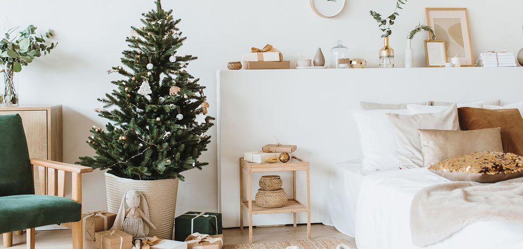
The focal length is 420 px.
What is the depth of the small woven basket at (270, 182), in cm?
288.3
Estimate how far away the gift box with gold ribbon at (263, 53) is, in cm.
313.5
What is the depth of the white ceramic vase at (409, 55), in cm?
341.2
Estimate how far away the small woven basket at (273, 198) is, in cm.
282.8
